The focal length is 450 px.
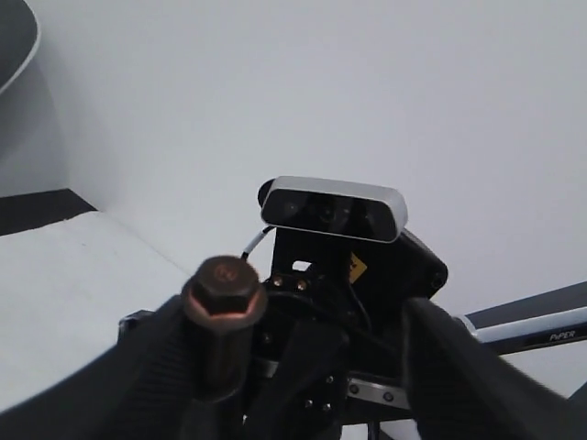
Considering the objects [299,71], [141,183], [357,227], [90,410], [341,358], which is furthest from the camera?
[141,183]

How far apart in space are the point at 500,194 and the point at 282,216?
0.39 metres

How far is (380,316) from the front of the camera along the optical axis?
0.23 metres

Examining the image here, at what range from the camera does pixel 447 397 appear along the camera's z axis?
91mm

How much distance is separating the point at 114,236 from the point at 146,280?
89mm

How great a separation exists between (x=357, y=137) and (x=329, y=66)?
90mm

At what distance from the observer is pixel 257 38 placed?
0.56m

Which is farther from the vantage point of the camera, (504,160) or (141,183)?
(141,183)

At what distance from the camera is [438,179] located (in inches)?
21.16

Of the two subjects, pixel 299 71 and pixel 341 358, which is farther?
pixel 299 71

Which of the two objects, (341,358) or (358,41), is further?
(358,41)

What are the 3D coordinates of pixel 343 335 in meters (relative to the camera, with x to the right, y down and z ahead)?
(0.020, 0.054, 0.180)

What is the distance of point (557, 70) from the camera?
482 mm

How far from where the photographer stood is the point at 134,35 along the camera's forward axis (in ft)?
1.95

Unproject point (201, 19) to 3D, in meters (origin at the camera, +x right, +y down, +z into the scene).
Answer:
(-0.116, -0.225, 0.567)

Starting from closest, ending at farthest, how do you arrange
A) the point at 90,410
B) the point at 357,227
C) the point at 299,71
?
1. the point at 90,410
2. the point at 357,227
3. the point at 299,71

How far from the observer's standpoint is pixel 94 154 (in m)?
0.65

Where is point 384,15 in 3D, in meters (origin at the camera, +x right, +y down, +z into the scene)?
(0.102, -0.208, 0.512)

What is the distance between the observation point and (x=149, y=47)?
1.940 ft

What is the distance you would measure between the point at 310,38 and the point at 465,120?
0.669 ft

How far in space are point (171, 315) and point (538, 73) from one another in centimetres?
50.7

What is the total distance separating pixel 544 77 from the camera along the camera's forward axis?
0.49 m

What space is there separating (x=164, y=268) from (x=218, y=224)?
0.11 metres
